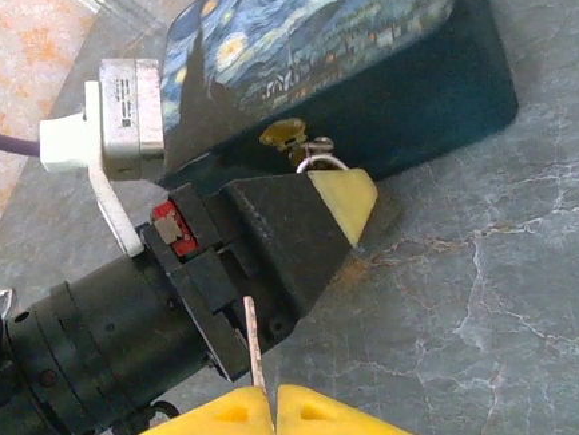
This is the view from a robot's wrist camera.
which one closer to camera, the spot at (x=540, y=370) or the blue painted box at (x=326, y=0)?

the spot at (x=540, y=370)

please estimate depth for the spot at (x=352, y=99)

21 cm

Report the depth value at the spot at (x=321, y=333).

25 cm

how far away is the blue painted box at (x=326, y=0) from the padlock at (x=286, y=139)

6 cm

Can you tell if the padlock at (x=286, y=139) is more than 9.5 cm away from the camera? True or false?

true

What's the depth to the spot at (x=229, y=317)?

18 cm

